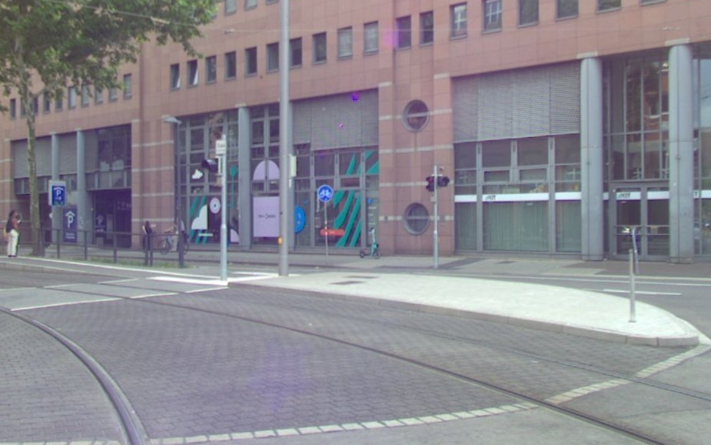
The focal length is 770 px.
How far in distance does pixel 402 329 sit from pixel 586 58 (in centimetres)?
1898

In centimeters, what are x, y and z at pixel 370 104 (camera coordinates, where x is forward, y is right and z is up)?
(3239, 59, 482)

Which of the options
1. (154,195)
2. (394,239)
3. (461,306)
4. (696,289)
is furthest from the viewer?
(154,195)

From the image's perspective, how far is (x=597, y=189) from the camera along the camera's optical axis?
26.8m

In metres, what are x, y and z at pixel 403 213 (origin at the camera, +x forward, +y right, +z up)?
(31.45, 1.92, 0.36)

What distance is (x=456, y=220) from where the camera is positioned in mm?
30275

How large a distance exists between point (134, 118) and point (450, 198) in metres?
20.0

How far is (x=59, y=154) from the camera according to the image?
152 feet

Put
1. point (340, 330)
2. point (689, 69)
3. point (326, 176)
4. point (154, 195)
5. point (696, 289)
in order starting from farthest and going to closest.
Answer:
point (154, 195)
point (326, 176)
point (689, 69)
point (696, 289)
point (340, 330)

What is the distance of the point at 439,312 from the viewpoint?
12485 mm

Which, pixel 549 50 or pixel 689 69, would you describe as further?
pixel 549 50

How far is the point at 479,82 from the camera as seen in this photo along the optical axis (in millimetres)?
29506

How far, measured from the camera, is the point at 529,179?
2848cm

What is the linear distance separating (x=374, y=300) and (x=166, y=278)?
7.95 metres

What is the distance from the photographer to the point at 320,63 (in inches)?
1320

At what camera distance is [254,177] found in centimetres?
3648

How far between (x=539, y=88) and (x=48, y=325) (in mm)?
21380

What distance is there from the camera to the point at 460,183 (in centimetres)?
3000

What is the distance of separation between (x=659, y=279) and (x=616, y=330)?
11.2 meters

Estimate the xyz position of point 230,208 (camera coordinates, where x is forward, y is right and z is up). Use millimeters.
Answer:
(37979, -6253, 682)

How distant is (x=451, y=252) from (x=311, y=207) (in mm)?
7296

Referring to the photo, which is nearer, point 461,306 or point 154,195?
point 461,306
